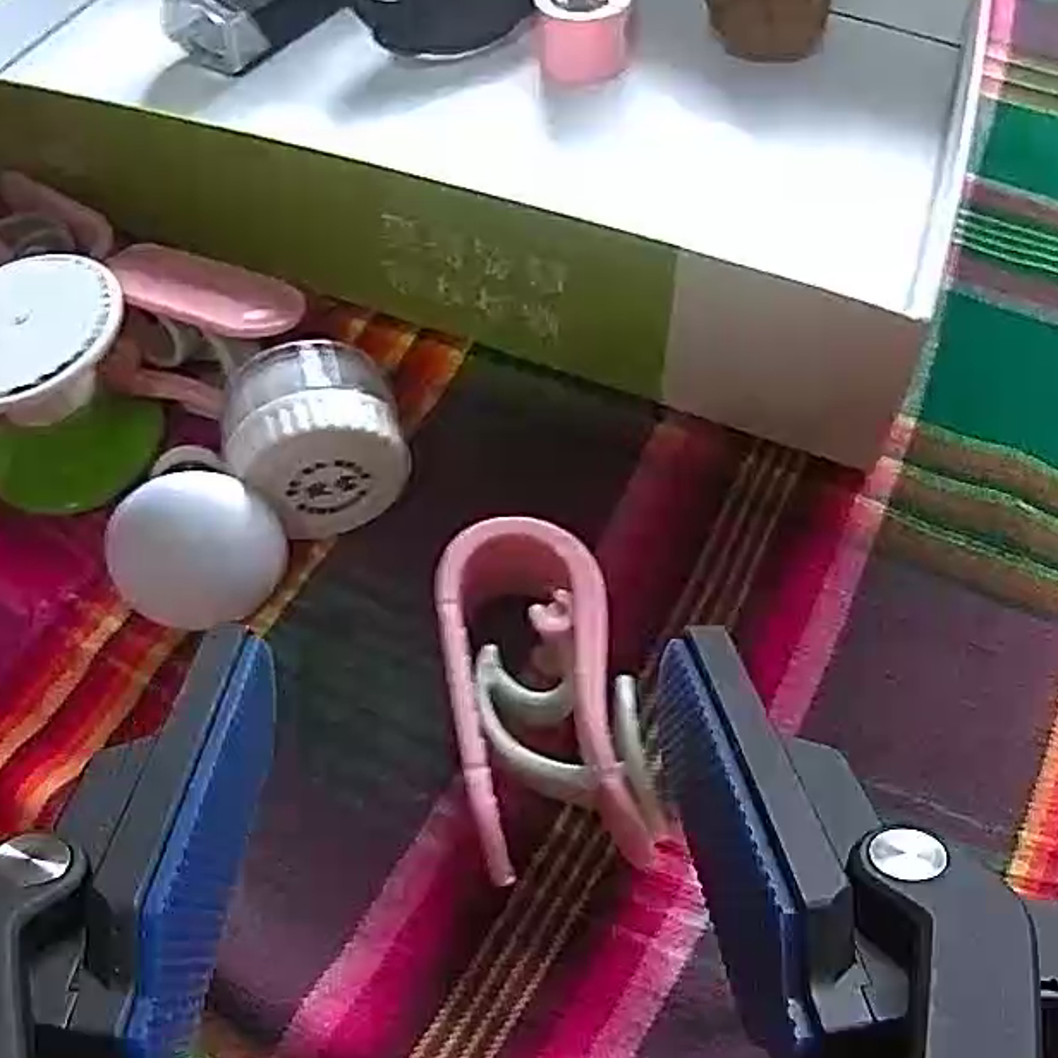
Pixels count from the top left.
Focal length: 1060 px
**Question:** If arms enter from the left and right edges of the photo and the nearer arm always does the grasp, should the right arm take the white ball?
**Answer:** no

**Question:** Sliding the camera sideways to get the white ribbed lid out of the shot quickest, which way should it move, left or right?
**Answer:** right

